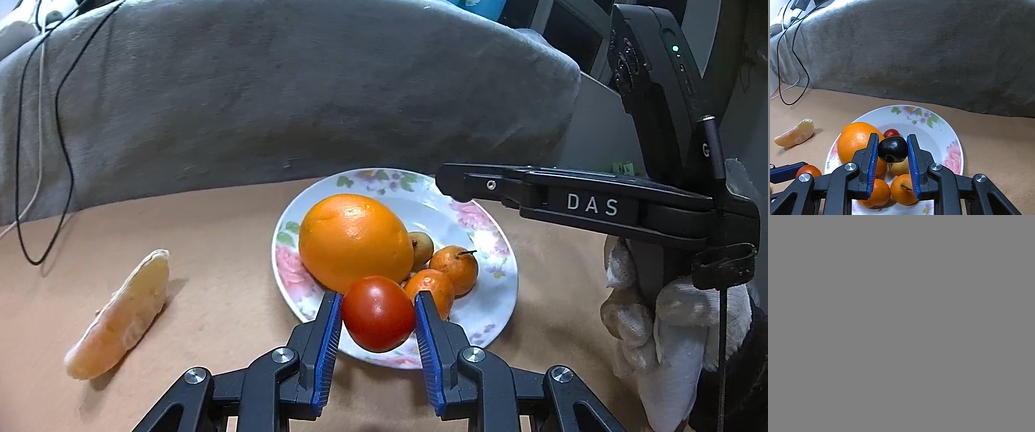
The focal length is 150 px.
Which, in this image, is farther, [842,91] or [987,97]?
[842,91]

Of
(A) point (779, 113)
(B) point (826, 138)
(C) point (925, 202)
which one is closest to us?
(C) point (925, 202)

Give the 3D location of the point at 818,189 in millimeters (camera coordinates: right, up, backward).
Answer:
(-42, -44, -61)

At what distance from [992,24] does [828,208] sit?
0.195 m

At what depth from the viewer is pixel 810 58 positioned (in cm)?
27.7

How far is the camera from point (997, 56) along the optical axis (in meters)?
0.145

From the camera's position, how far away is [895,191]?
0.465 feet

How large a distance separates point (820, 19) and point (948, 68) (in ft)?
0.697

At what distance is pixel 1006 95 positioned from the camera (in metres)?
0.178

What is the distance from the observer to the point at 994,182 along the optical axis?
0.145 metres

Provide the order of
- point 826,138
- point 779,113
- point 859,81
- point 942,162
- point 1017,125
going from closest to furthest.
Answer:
1. point 942,162
2. point 1017,125
3. point 826,138
4. point 859,81
5. point 779,113

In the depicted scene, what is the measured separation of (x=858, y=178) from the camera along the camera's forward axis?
7.2 cm

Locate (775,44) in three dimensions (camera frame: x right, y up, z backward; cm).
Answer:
(-34.6, 17.2, -27.6)

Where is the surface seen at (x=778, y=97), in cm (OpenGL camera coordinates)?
(-42.8, 2.9, -39.1)

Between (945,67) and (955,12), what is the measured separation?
0.076 m

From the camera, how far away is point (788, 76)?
388 millimetres

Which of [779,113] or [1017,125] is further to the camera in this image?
[779,113]

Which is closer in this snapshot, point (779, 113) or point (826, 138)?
point (826, 138)

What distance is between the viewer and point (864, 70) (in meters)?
0.247

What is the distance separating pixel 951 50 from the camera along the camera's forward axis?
16.5 cm

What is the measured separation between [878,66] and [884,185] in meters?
0.171

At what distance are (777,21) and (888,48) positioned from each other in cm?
34.5

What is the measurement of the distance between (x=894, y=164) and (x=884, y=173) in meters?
0.030
